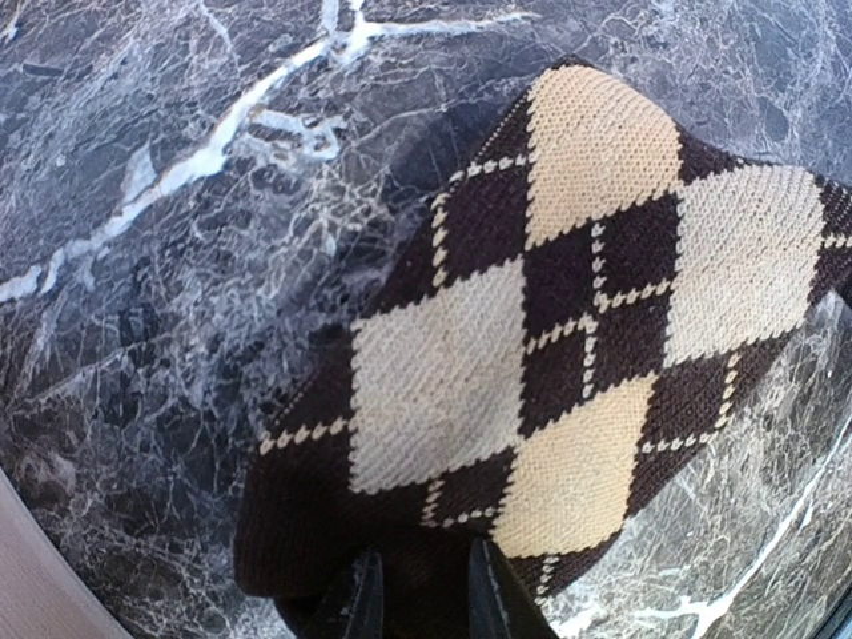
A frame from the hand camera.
finger alignment to the argyle sock near [605, 280]: Right 3.4 centimeters, up 5.8 centimeters
camera depth of the argyle sock near [605, 280]: 8.1 centimeters
